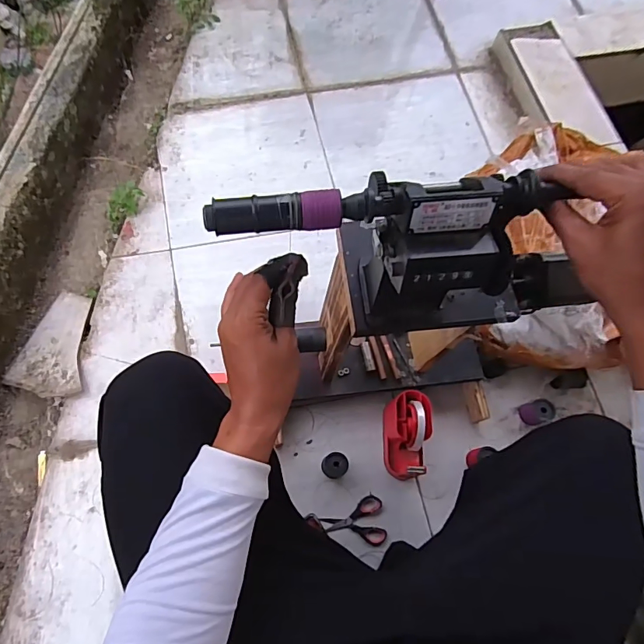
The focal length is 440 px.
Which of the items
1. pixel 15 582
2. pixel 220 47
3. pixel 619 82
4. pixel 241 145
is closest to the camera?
pixel 15 582

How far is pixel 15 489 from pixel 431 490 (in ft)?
2.626

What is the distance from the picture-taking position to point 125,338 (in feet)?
2.889

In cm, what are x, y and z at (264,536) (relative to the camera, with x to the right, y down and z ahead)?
(-6.6, 24.0, 47.5)

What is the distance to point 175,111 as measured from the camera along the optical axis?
44.16 inches

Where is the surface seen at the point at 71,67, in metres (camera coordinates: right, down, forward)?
(-0.582, -0.586, 1.002)

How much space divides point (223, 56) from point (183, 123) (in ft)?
0.795

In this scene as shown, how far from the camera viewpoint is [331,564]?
479 millimetres

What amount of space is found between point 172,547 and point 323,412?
52.5 cm

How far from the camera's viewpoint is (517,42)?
1.244 m

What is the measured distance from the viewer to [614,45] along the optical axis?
1.284 metres

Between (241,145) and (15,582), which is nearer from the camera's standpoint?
(15,582)

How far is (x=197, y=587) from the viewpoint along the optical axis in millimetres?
345

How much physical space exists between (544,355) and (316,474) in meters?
0.483

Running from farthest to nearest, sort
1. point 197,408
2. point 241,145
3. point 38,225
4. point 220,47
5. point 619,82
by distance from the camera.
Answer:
point 619,82
point 220,47
point 241,145
point 38,225
point 197,408

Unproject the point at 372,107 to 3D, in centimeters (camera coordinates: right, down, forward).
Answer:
(11.9, -53.8, 118.9)

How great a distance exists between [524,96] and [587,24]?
30.1 centimetres

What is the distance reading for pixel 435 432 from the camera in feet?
2.945

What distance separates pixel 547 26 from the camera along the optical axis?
50.24 inches

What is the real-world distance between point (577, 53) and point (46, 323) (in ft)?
4.744

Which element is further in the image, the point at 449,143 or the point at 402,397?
the point at 449,143

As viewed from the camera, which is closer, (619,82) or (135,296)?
(135,296)

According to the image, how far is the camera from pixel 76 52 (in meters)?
1.012
